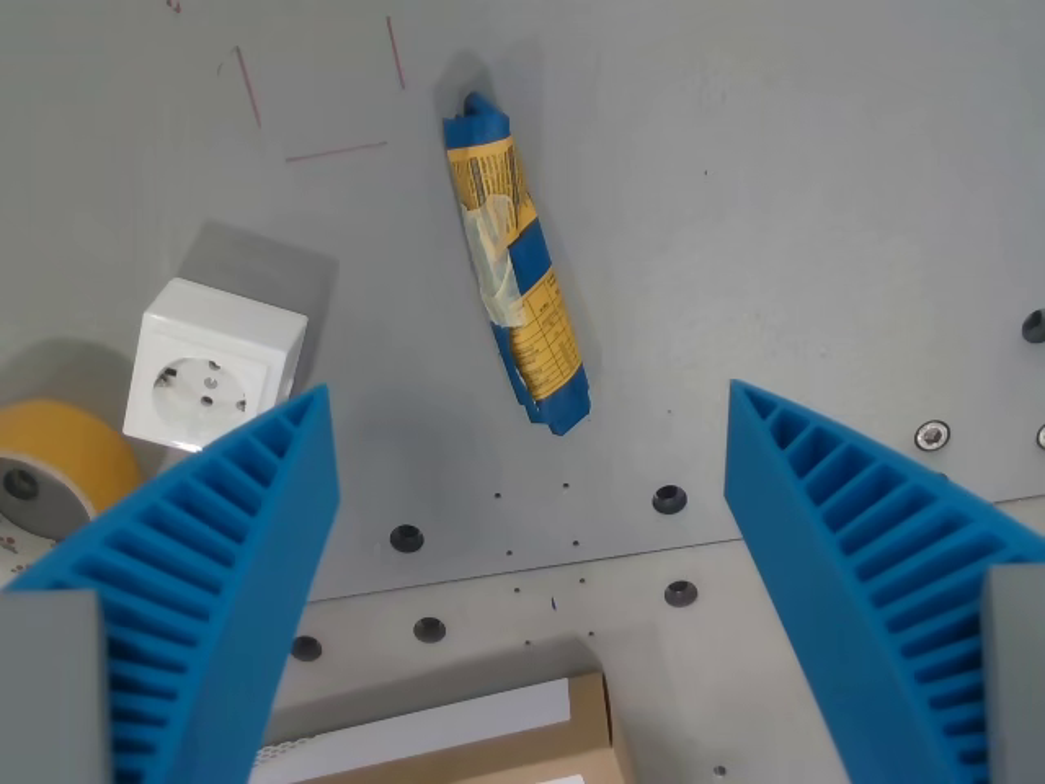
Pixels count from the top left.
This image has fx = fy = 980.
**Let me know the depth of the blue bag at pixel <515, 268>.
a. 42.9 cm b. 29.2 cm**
a

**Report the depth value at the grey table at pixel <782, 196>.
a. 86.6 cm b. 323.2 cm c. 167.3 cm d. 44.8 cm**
d

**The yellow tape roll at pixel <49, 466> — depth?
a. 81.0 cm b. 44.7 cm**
b

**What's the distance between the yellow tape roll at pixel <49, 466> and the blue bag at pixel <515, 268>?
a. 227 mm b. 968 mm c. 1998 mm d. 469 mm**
a

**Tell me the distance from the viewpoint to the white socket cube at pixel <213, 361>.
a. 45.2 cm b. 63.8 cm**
a

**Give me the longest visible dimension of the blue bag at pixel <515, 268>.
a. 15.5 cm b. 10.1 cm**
a

